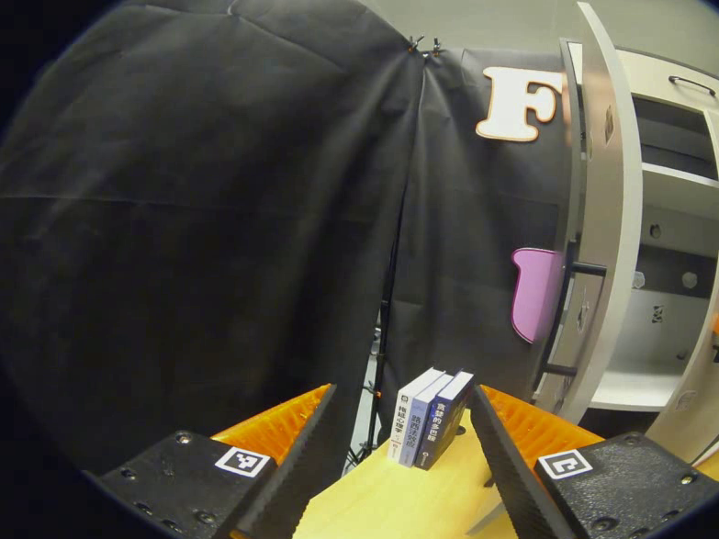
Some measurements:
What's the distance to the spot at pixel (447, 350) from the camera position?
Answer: 82.9 cm
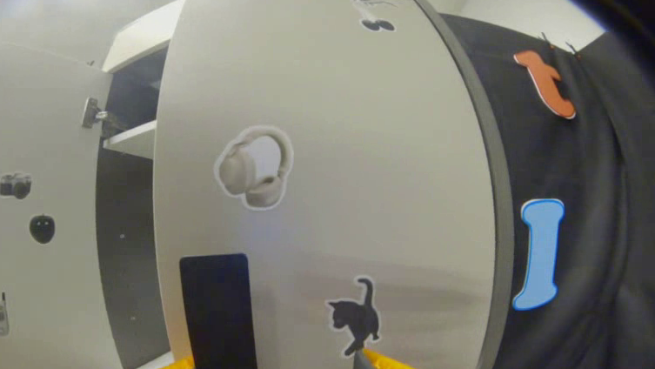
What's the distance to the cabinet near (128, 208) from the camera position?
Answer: 35.9 cm
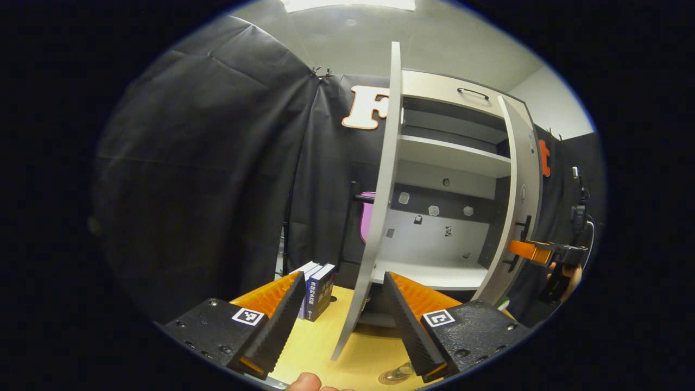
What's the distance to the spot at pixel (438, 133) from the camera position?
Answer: 63.7 cm
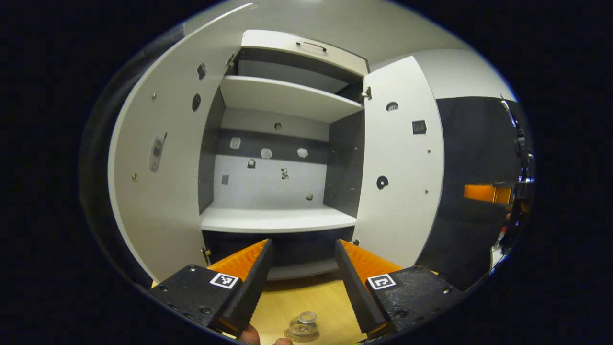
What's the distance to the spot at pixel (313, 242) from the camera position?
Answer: 59.2 cm
